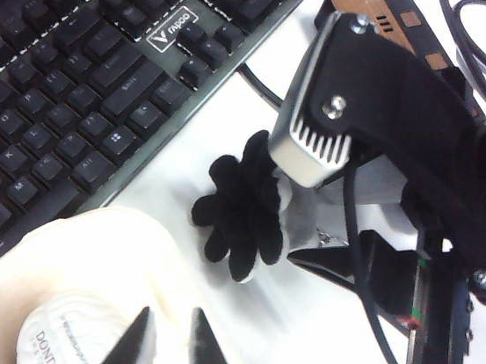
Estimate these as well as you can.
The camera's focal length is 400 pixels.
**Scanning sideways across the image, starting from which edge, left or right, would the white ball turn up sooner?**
Left

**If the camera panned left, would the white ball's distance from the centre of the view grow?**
No

